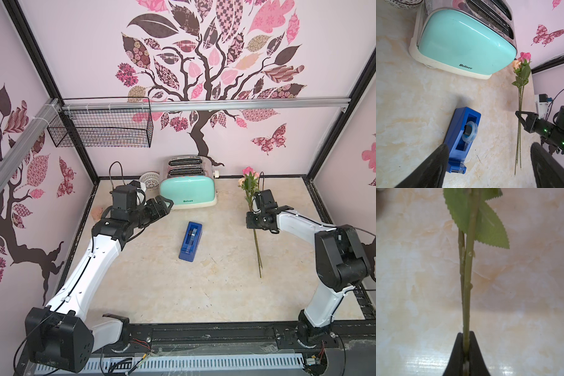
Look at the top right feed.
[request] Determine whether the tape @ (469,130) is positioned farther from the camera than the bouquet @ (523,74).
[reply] No
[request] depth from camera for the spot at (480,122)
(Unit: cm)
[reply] The spot at (480,122) sits about 39.7 centimeters away.
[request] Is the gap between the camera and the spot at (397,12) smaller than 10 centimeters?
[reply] No
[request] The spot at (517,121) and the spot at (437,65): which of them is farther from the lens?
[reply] The spot at (517,121) is deeper.
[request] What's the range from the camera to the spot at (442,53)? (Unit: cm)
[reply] It's 27.0 centimeters away.
